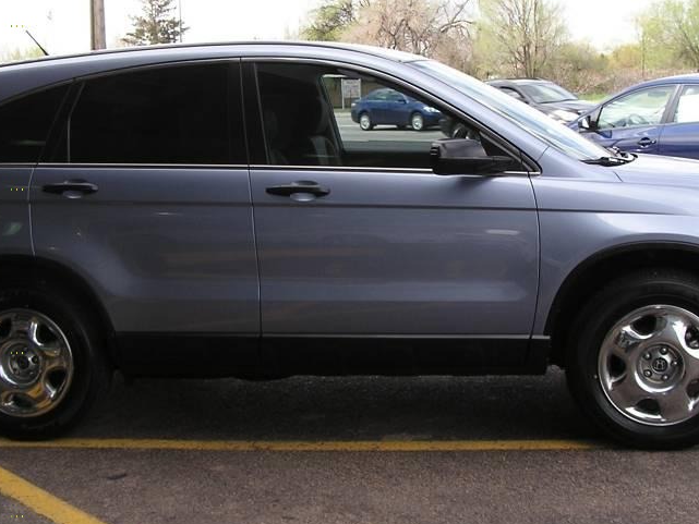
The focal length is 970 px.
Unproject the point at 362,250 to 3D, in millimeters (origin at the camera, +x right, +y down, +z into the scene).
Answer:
(58, -54, 4263)

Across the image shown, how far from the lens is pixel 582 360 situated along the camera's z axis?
14.0 feet

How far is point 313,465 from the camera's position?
14.2 feet

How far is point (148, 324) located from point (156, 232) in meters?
0.43

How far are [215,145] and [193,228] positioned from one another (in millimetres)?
396

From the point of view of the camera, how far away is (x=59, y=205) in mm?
4433

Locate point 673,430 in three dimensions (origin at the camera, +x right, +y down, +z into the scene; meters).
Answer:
(1.44, 0.75, 4.31)

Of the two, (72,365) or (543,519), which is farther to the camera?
(72,365)

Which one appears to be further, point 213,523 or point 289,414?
point 289,414

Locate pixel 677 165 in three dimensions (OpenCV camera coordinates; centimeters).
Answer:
(158, -47, 464)

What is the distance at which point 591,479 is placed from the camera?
4.08 meters

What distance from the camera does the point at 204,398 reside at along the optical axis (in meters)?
5.37

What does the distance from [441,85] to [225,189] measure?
3.58 ft

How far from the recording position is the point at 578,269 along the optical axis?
13.8 feet

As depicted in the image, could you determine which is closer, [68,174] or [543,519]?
[543,519]

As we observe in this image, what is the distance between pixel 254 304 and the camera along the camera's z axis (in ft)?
14.3

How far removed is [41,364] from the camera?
4.59 meters

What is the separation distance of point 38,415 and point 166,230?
1.13m

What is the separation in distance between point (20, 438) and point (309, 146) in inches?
78.1

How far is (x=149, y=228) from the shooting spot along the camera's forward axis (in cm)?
437

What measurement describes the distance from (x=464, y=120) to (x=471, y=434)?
4.95ft
